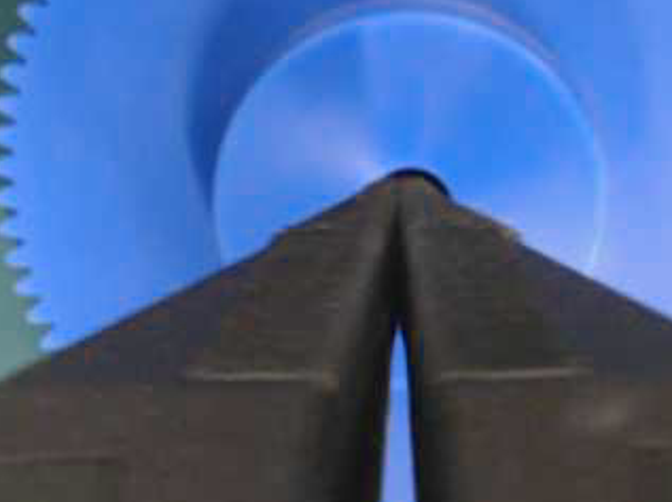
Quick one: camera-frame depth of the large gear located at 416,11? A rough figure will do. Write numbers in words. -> Seven inches.
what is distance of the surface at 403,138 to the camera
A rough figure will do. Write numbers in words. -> Eight inches.
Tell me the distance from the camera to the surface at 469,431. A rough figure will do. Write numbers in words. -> Four inches.
